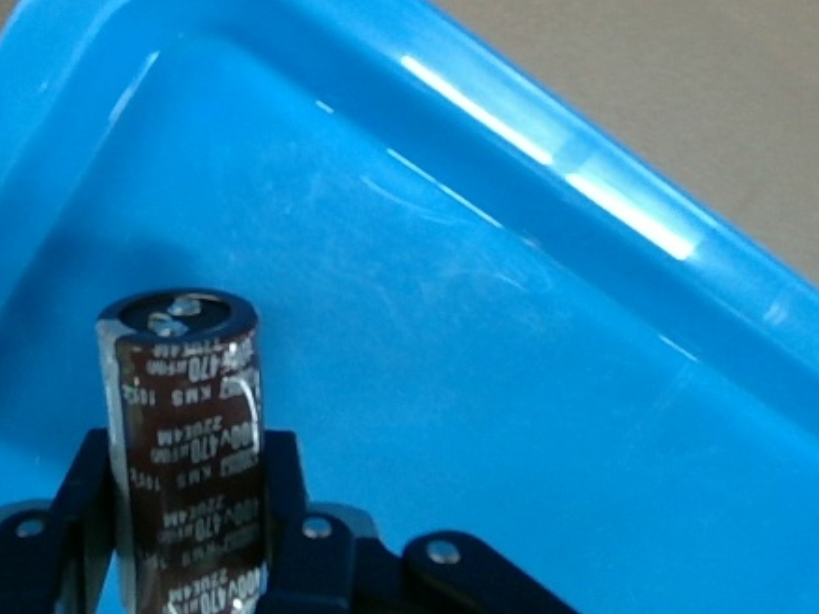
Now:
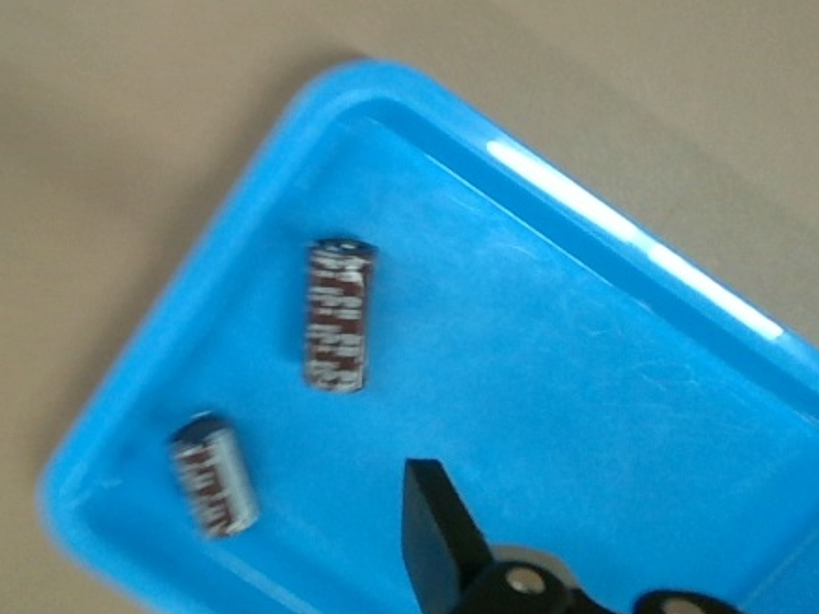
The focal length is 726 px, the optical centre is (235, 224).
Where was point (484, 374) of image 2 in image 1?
[439, 497]
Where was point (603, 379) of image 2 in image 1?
[636, 486]
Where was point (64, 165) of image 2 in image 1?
out of view
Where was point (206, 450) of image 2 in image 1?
out of view
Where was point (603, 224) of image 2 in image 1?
[679, 232]
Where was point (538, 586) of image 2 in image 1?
on the gripper
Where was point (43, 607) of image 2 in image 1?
out of view
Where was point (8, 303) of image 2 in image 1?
out of view
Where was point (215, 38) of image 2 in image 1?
out of view
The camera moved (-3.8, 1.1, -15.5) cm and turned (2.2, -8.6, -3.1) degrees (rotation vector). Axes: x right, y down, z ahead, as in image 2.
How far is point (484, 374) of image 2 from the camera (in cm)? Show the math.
Match in image 1: (439, 497)
Lens distortion: small
With the camera's turn undone = (439, 497) rotated by (-2.2, 8.6, 3.1) degrees = (550, 560)
Shift in y = 560 - 374 = 186 px
Pixels from centre = 560 - 224 = 336 px
Depth = (focal length * move down - pixels from centre * move ahead) / shift = (726 * 1.1 - 336 * (-15.5)) / 186 = (798.6 - (-5208)) / 186 = 6006.6 / 186 = 32.3 cm
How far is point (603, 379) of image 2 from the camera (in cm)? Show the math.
Match in image 1: (636, 486)
Lens distortion: small
With the camera's turn undone = (636, 486) rotated by (-2.2, 8.6, 3.1) degrees = (783, 574)
Shift in y = 574 - 379 = 195 px
Pixels from centre = 574 - 224 = 350 px
Depth = (focal length * move down - pixels from centre * move ahead) / shift = (726 * 1.1 - 350 * (-15.5)) / 195 = (798.6 - (-5425)) / 195 = 6223.6 / 195 = 31.9 cm
